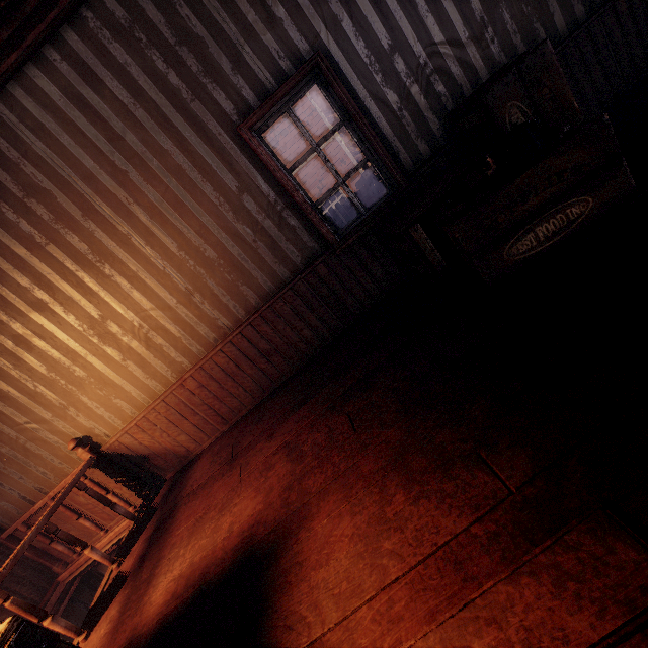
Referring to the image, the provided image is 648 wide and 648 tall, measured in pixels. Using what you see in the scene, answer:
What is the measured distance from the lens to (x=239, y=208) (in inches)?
132

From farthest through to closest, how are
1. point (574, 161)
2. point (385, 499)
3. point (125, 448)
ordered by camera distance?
point (125, 448)
point (574, 161)
point (385, 499)

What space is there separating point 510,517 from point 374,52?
386 cm

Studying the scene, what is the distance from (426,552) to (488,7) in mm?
4567

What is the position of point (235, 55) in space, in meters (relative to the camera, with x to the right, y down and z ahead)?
(-0.81, -2.47, 2.97)

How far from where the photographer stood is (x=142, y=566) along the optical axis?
296cm

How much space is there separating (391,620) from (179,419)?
10.8 feet

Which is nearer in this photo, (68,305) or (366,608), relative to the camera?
(366,608)

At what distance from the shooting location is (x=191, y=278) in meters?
3.50

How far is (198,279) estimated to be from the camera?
3.51 metres

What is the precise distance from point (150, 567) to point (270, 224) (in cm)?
340

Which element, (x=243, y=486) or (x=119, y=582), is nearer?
(x=243, y=486)

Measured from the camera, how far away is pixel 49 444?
3822 mm

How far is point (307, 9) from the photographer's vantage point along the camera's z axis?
2947 mm

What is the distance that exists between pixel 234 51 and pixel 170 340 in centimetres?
292

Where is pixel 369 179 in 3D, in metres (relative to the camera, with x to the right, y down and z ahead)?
(1.83, -5.85, 13.14)

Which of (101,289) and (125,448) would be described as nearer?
(101,289)

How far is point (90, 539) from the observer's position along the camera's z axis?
4242 millimetres

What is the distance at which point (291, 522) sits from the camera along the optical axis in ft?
6.89

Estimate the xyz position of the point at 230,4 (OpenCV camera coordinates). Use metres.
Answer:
(-0.83, -2.82, 2.86)

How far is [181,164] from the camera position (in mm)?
3168

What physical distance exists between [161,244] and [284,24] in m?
2.35

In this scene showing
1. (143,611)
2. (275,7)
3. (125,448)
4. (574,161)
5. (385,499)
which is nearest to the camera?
(385,499)
